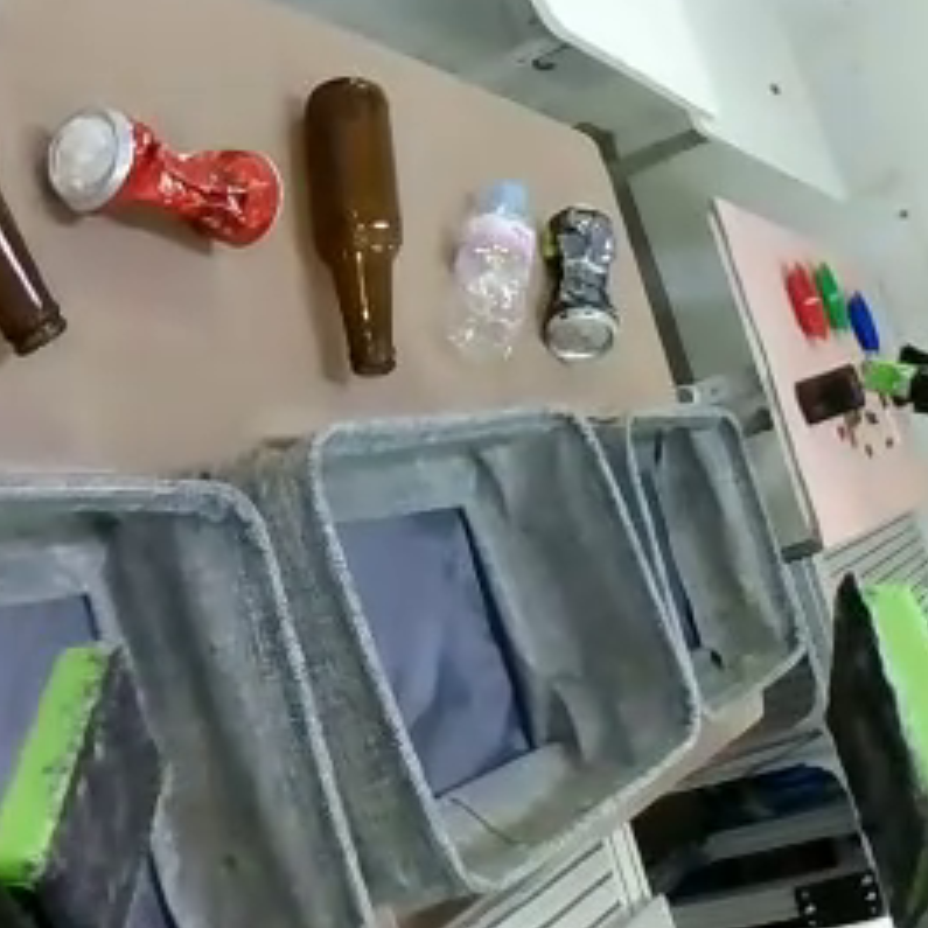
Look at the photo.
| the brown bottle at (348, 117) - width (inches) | 2.1 |
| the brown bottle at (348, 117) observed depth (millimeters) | 772 |
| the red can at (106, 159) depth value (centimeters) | 56.9 |
